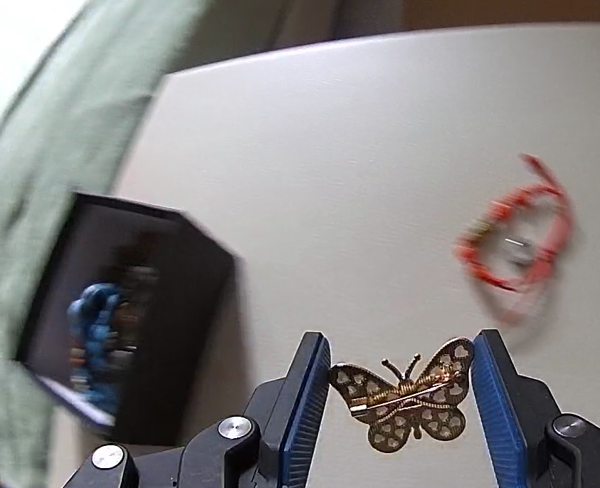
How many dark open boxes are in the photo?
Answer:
There is one dark open box.
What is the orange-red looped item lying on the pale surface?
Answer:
It looks like a beaded cord bracelet.
distance from camera to the gold butterfly brooch seen at (408, 401), in centimeters? A rough figure will do.
Answer:
~12 cm
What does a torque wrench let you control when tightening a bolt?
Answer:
How much turning force is applied
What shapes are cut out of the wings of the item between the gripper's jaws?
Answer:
Small heart-like cutouts
What is the depth separation between the point at (40, 289) and the point at (128, 141), the farther of the two, in centimeters? A rough figure will do.
Answer:
~12 cm
